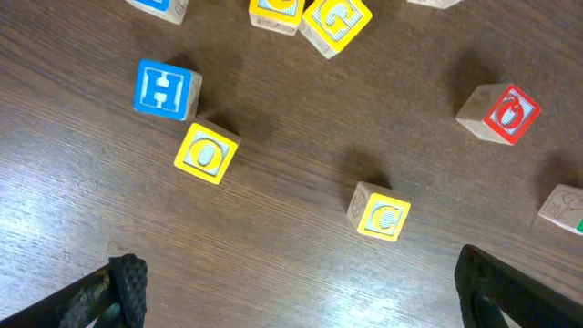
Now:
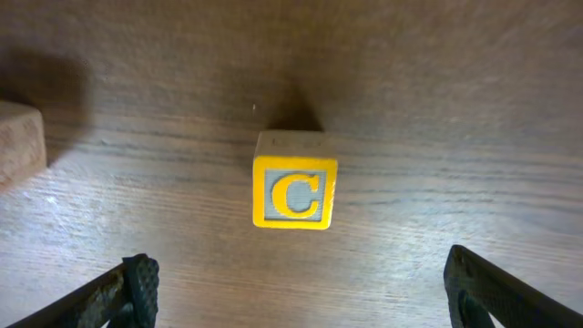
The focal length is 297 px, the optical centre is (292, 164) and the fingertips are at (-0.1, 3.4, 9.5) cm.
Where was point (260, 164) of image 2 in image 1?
[375, 197]
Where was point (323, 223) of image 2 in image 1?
[393, 238]
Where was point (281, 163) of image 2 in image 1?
[384, 199]
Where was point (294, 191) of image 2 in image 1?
[385, 216]
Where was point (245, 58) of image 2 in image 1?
[365, 141]
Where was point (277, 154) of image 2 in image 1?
[382, 194]
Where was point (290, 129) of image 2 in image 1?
[376, 184]
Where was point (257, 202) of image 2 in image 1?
[364, 217]
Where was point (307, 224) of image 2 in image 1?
[385, 236]
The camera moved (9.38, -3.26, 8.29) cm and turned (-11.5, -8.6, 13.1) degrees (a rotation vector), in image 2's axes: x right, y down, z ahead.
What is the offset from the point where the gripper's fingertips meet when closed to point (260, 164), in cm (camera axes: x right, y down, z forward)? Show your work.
In image 1: (375, 197)
Lens distortion: small
With the camera's turn undone = (375, 197) rotated by (11.5, 8.6, -13.1) degrees = (425, 112)
Parallax in x = 425 - 260 = 165 px
Pixels from centre = 425 - 292 = 133 px
Depth = (focal length × move right - pixels from centre × move ahead) / parallax = (297 × 9.38 - 133 × 8.29) / 165 = (2785.86 - 1102.57) / 165 = 1683.29 / 165 = 10.2 cm
Right of the camera = (x - centre x) × depth / focal length = (260 - 292) × 10.2 / 297 = -1.1 cm
Down from the camera = (y - centre y) × depth / focal length = (164 - 164) × 10.2 / 297 = 0.0 cm
Offset = (right, down, depth) - fingertips = (-1.1, 0.0, 10.2) - (-0.1, 3.4, 9.5) = (-1.0, -3.4, 0.7) cm
Between the fingers? no
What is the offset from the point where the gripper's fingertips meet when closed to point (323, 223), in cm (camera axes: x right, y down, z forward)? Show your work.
In image 1: (393, 238)
Lens distortion: small
With the camera's turn undone = (393, 238) rotated by (11.5, 8.6, -13.1) degrees = (451, 149)
Parallax in x = 451 - 323 = 128 px
Pixels from centre = 451 - 292 = 159 px
Depth = (focal length × move right - pixels from centre × move ahead) / parallax = (297 × 9.38 - 159 × 8.29) / 128 = (2785.86 - 1318.11) / 128 = 1467.75 / 128 = 11.5 cm
Right of the camera = (x - centre x) × depth / focal length = (323 - 292) × 11.5 / 297 = 1.2 cm
Down from the camera = (y - centre y) × depth / focal length = (223 - 164) × 11.5 / 297 = 2.3 cm
Offset = (right, down, depth) - fingertips = (1.2, 2.3, 11.5) - (-0.1, 3.4, 9.5) = (1.3, -1.1, 2.0) cm
Between the fingers? no
